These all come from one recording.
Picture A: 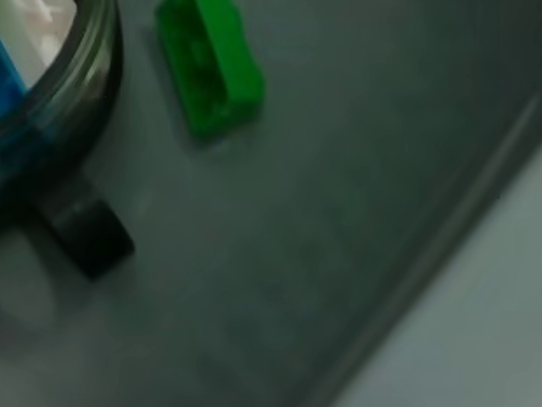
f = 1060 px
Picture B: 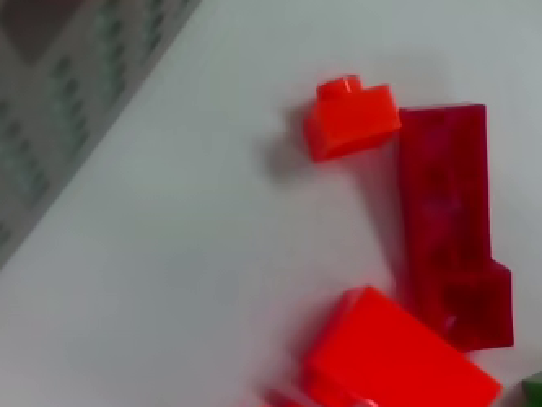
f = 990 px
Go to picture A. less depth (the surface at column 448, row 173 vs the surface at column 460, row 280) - the surface at column 460, row 280
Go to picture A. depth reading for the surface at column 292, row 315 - 22.1 cm
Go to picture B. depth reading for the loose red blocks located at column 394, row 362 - 18.6 cm
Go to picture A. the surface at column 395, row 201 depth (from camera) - 22.8 cm
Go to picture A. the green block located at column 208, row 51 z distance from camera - 22.5 cm
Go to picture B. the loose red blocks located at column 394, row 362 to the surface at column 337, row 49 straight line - 6.5 cm
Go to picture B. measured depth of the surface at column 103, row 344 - 19.2 cm
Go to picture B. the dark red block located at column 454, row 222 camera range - 19.8 cm
